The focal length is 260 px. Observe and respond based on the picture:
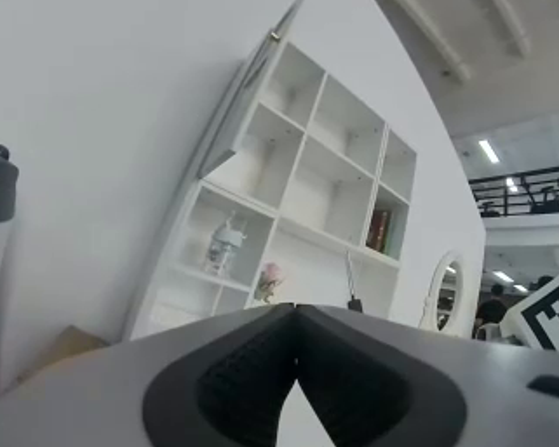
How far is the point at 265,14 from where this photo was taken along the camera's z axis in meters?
1.08

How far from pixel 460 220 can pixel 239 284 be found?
2154 mm

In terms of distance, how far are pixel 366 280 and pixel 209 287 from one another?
78.4 cm

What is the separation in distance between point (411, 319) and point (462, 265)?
2.589ft

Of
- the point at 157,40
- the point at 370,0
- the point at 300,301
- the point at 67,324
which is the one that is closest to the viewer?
the point at 67,324

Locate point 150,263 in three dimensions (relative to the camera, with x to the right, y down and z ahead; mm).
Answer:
(-391, 130, 776)

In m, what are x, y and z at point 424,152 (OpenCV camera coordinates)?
(1.097, -0.514, 1.775)

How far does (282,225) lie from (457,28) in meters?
6.07

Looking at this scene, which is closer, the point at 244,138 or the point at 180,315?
the point at 180,315

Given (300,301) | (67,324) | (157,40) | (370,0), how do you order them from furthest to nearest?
(370,0)
(300,301)
(157,40)
(67,324)

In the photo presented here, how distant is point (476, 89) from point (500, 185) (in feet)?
7.78

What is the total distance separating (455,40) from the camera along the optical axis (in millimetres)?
4104

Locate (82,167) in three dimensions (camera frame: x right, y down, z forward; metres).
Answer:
(-0.664, -0.163, 0.763)

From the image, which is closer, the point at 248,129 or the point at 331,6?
the point at 248,129

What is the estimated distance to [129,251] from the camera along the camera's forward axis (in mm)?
853

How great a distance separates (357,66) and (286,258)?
1.25 metres

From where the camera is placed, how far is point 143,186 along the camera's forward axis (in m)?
0.87

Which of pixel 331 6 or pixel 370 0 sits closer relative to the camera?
pixel 331 6

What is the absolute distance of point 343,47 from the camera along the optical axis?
135.8 centimetres

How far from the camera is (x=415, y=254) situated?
1681 mm

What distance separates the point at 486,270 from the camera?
5.27m

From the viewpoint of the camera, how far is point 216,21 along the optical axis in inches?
37.92

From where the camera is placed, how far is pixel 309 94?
1.02 m
